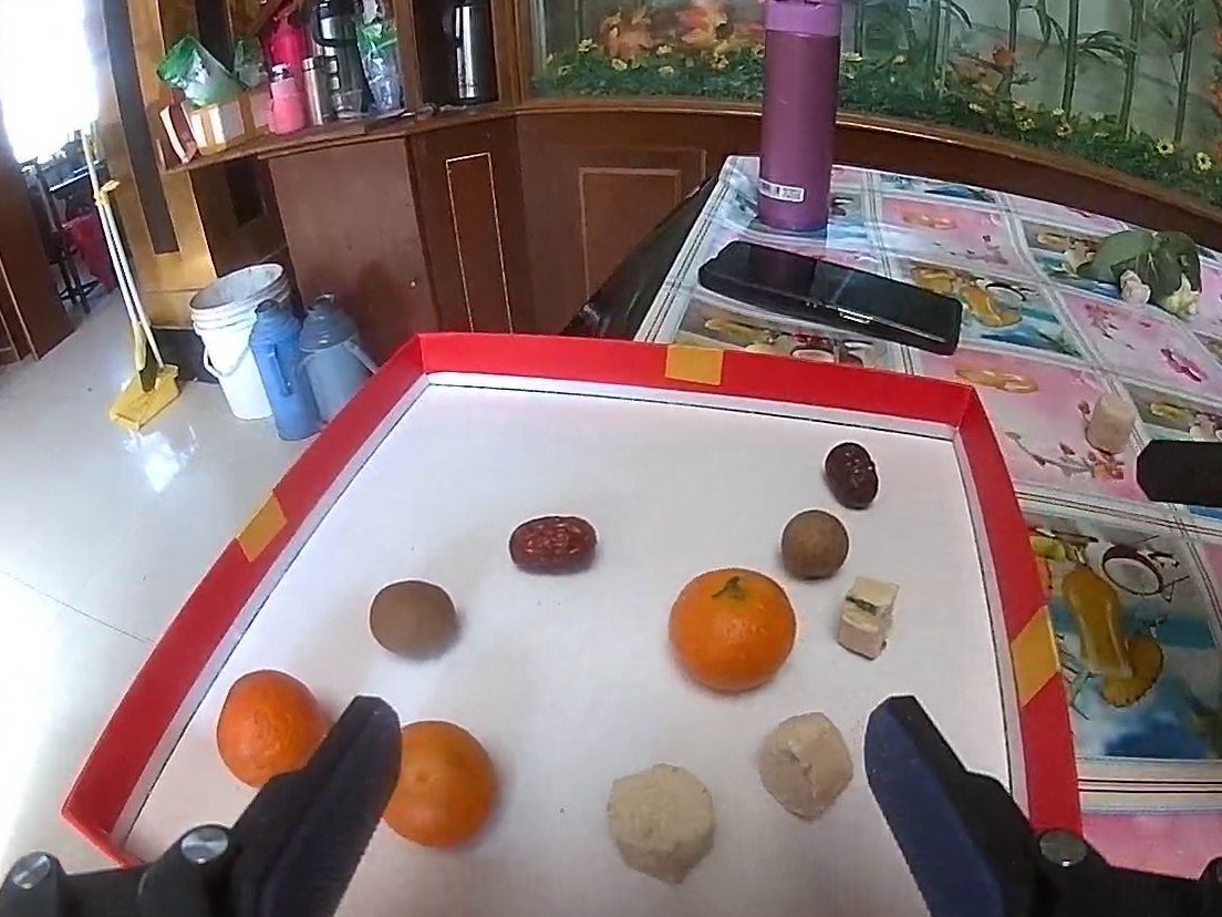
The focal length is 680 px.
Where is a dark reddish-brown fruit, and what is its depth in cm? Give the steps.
Pixel: (551, 543)
Opposite edges: (509, 544), (596, 544)
Apparent size = 596 - 509 = 87 px
Actual size ≈ 2.8 cm
Depth = focal length * actual size / apparent size = 680 * 2.8 / 87 = 21.9 cm
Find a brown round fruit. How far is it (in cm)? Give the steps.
Pixel: (816, 543)
Opposite edges: (815, 509), (815, 579)
Apparent size = 579 - 509 = 70 px
Actual size ≈ 2.3 cm
Depth = focal length * actual size / apparent size = 680 * 2.3 / 70 = 22.3 cm
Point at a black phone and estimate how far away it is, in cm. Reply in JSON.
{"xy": [791, 284], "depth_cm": 40.7}
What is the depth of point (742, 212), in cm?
54.4
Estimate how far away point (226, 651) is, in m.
0.202
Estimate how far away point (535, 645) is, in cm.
20.7
